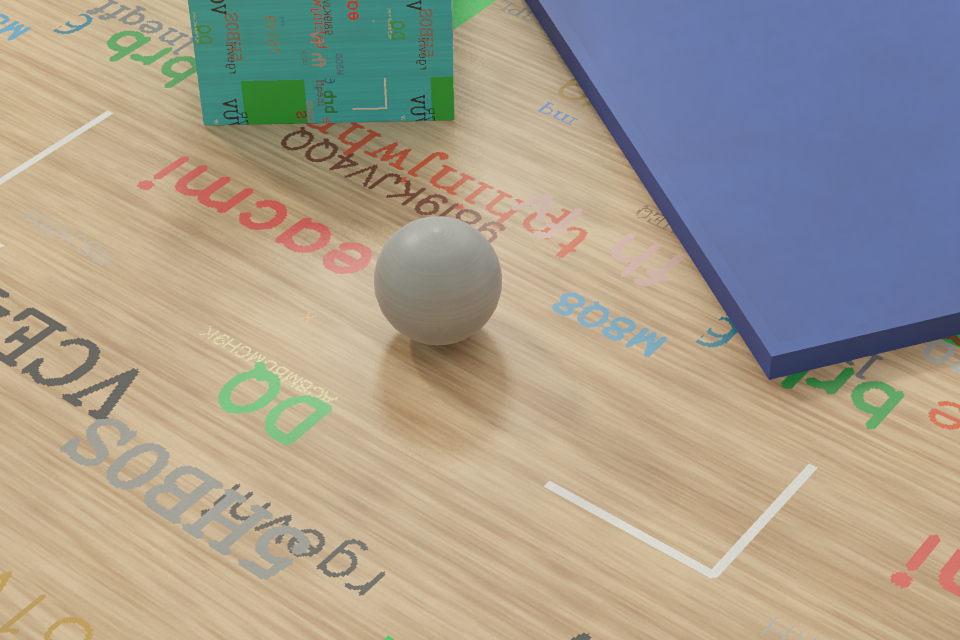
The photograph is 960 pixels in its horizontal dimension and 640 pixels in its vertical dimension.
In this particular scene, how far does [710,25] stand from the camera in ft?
2.62

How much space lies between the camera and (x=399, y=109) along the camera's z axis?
0.75 metres

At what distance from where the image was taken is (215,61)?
2.416ft

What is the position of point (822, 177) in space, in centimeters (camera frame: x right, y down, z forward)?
(12.6, -5.3, 72.2)

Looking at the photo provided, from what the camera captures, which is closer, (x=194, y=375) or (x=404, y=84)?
(x=194, y=375)

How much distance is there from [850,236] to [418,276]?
166mm

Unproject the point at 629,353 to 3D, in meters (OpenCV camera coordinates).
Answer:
(0.050, 0.011, 0.655)

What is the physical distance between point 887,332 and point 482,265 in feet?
0.45

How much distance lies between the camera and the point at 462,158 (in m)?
0.74

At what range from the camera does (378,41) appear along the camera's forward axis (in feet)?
2.40

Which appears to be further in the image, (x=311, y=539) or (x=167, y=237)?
(x=167, y=237)

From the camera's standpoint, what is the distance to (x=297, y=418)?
634mm

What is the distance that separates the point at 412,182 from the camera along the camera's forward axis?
0.73 m

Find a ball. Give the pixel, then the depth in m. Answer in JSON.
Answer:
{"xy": [438, 280], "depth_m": 0.630}

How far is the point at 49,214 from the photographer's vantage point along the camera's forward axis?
0.72m

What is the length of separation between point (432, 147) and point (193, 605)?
0.24 metres

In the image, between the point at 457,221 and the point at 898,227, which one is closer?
the point at 457,221

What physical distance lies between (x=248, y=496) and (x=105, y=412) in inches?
2.48
